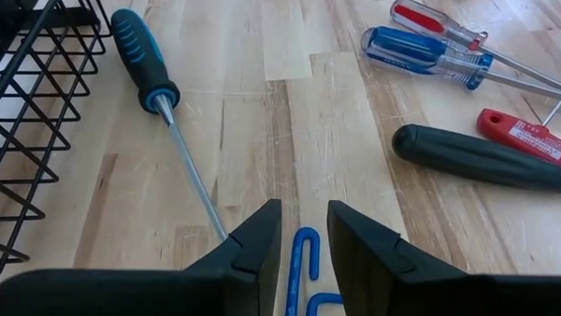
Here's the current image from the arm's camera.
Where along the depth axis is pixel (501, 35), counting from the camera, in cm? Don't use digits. Thirty centimetres.
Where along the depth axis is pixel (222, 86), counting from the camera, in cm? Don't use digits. Twenty-eight centimetres.
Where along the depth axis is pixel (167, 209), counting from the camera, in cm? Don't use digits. Twenty-one centimetres.
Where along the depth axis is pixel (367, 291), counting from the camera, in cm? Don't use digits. Seven centimetres.
